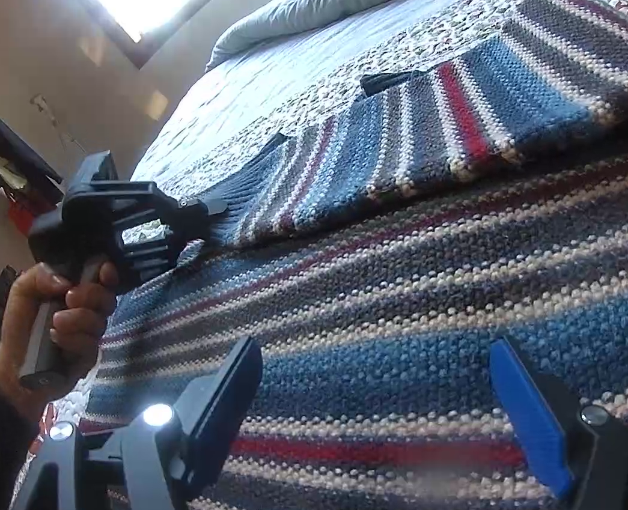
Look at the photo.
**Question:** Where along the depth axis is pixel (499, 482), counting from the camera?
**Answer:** About 8.5 cm.

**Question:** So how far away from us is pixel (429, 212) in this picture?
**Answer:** Around 16.8 cm.

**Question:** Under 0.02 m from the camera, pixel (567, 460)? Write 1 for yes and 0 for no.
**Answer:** 0

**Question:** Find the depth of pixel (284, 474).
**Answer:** About 13.6 cm from the camera.

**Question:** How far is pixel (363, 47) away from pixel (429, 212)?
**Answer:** 45.2 cm

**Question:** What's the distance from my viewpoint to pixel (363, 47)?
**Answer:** Maybe 50.6 cm.

